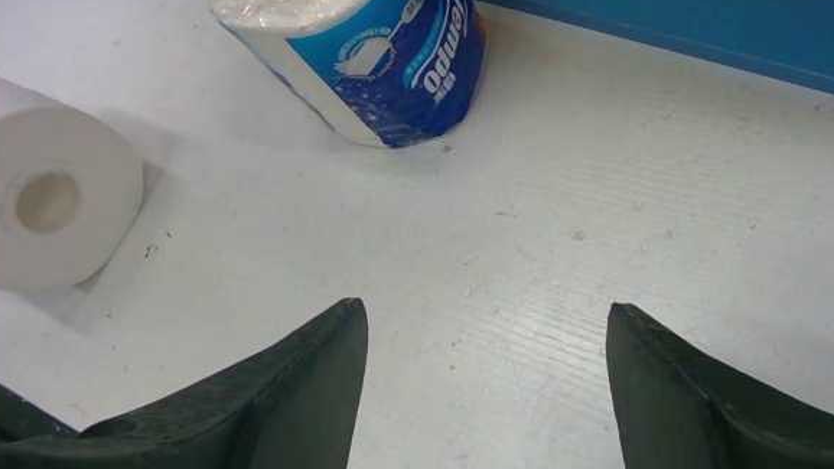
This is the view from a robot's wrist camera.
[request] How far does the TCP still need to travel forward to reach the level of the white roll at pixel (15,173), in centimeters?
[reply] 15.6
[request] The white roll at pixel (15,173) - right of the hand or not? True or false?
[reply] False
